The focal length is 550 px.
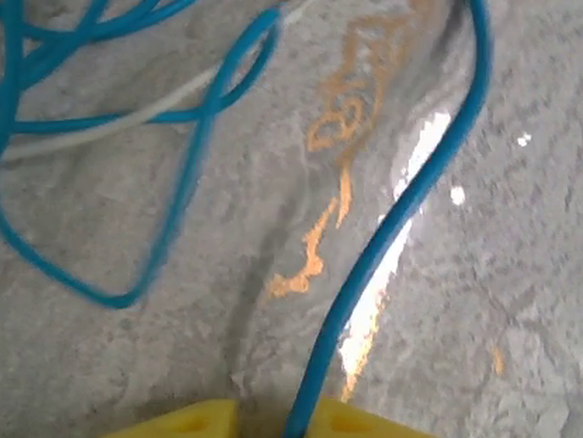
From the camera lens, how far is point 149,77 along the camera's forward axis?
9.2 cm

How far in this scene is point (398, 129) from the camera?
0.101 metres

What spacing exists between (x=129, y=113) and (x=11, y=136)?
0.76 inches

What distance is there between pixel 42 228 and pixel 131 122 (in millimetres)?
23

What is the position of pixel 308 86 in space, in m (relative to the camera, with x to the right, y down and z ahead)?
(0.003, -0.023, 0.098)

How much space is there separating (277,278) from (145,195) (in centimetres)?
2.7

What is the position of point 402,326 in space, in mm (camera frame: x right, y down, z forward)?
(20, 19, 101)

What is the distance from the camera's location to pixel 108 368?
8.9 cm

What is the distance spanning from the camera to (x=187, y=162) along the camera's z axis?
93 mm

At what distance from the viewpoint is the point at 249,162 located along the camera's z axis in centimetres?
9.5

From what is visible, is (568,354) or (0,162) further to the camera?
(568,354)

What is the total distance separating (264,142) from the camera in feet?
0.314

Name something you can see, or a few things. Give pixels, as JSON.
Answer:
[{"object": "blue cable", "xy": [333, 346]}]

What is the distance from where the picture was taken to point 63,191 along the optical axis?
8.8 centimetres

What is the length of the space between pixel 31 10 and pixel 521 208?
94 millimetres

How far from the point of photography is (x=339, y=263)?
98 mm
